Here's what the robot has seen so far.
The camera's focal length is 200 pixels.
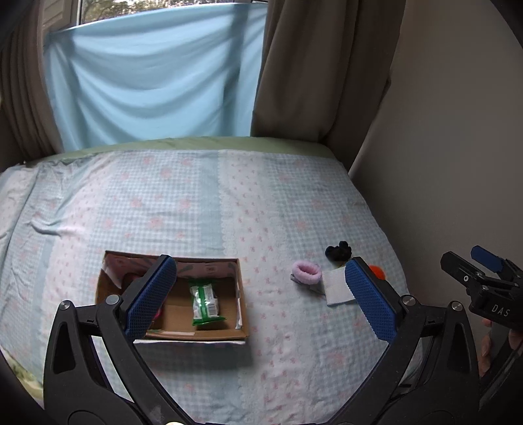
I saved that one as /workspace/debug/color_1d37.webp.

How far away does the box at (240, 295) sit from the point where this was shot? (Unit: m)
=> 0.355
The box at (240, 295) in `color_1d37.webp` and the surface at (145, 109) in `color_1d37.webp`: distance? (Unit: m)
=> 1.015
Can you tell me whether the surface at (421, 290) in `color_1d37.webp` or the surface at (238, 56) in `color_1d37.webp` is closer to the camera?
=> surface at (421, 290) in `color_1d37.webp`
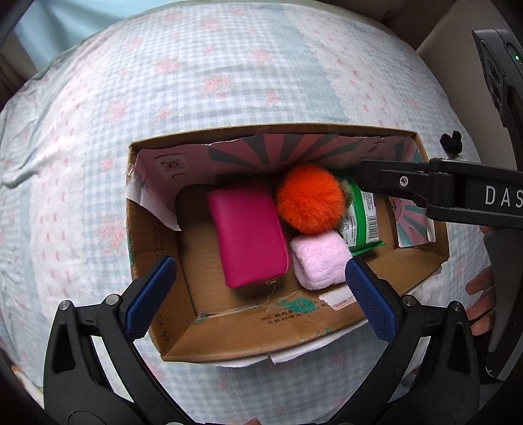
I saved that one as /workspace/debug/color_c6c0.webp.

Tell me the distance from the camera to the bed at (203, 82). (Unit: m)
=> 0.268
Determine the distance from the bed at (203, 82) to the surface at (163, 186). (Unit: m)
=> 0.191
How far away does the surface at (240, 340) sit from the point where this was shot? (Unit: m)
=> 0.129
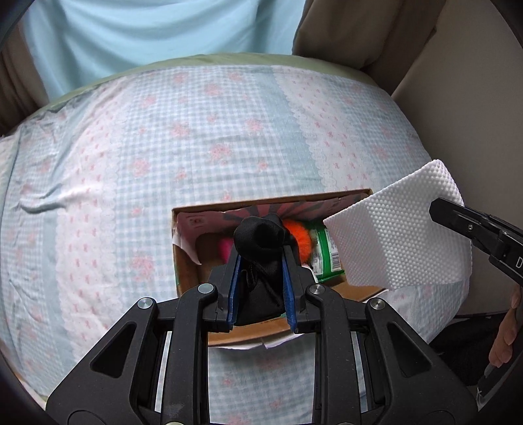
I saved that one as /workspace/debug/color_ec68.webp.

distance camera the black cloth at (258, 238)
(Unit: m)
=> 0.100
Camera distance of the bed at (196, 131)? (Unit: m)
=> 0.407
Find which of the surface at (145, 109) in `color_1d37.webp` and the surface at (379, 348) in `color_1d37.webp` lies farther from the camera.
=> surface at (145, 109) in `color_1d37.webp`
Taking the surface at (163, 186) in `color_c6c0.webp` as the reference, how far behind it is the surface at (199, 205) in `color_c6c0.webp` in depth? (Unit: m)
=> 0.040
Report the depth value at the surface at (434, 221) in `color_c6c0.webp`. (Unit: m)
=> 0.180
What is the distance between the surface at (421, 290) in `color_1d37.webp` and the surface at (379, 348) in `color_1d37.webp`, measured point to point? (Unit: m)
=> 0.372
